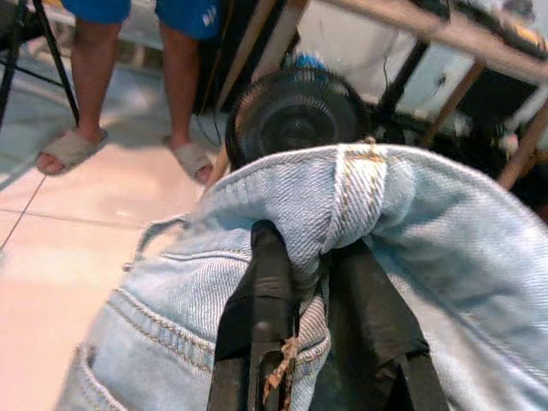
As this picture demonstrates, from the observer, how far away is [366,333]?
62 mm

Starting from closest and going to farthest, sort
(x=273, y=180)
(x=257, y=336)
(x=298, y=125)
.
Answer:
(x=257, y=336) → (x=273, y=180) → (x=298, y=125)

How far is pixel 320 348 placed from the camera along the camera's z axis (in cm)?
8.4

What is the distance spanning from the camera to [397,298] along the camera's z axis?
0.067m

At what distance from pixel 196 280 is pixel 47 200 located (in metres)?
1.062

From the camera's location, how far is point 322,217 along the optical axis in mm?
74

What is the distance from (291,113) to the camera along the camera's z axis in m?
0.731

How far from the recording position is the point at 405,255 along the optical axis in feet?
0.310

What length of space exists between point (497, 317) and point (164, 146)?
1264 millimetres

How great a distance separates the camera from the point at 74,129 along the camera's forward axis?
3.531 feet

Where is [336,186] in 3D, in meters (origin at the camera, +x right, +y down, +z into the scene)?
(0.013, -0.003, 0.072)

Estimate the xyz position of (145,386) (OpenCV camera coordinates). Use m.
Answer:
(-0.042, 0.060, 0.112)

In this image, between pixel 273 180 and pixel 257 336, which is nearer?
pixel 257 336

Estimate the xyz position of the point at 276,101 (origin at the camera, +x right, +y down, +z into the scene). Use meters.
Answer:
(0.006, -0.213, 0.725)

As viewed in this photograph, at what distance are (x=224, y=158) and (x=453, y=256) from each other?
834 mm

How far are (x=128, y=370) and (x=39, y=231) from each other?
974 mm

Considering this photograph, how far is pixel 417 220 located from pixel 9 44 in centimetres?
104.3

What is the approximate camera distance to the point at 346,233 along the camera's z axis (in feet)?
0.246

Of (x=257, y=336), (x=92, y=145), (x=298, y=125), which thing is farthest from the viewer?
(x=92, y=145)

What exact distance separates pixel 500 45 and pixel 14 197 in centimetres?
131.1

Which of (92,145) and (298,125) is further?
(92,145)

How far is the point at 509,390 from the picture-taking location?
8.6 centimetres

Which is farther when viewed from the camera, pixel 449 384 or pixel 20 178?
pixel 20 178
